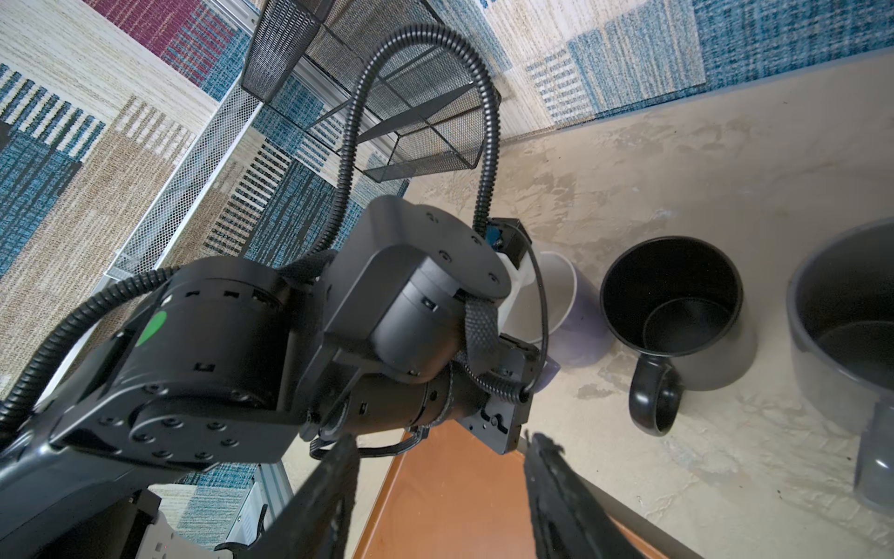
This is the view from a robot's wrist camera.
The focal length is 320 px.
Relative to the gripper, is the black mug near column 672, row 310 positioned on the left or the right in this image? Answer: right
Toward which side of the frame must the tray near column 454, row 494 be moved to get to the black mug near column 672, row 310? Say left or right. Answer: right
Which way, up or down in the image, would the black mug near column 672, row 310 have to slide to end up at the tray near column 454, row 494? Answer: down
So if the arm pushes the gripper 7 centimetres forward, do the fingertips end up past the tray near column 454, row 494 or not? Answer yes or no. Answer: no
